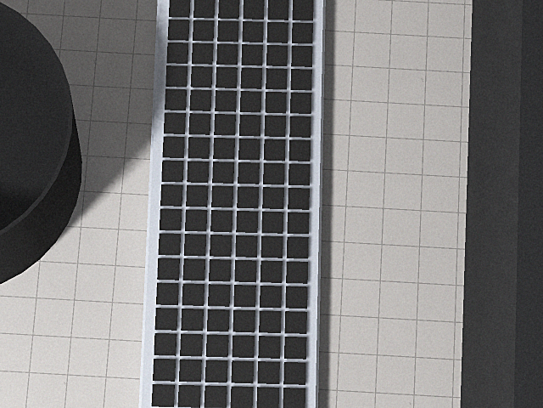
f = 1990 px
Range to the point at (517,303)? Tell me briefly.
That's 1.14 m.
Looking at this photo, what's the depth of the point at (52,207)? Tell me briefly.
About 1.42 m from the camera.
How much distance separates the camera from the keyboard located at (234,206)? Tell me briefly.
It's roughly 1.48 m from the lens.
